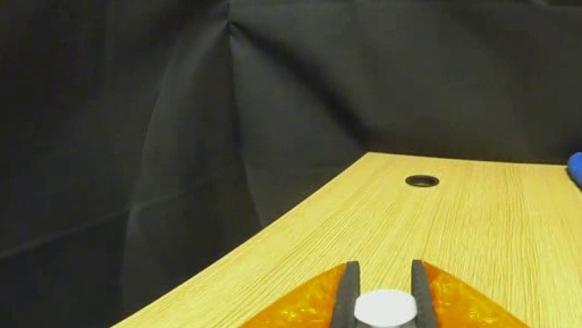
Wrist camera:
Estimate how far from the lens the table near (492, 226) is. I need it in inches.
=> 14.6 in
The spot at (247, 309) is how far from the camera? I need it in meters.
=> 0.271 m
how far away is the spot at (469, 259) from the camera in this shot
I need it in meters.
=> 0.314 m
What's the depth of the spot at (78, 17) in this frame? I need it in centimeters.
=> 42.0 cm
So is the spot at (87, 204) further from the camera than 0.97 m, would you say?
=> no
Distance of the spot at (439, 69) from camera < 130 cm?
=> yes
